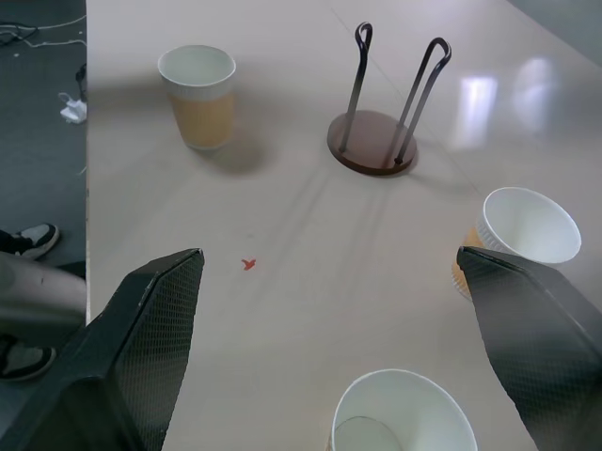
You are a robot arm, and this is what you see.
farthest of point [244, 426] and point [367, 203] - point [367, 203]
estimated 3D distance, point [155, 415] to point [367, 203] - 13 inches
point [251, 195] to point [182, 156] dist - 4 inches
deeper of point [155, 415] and point [251, 195] - point [251, 195]
point [182, 156] compared to point [127, 347], nearer - point [127, 347]
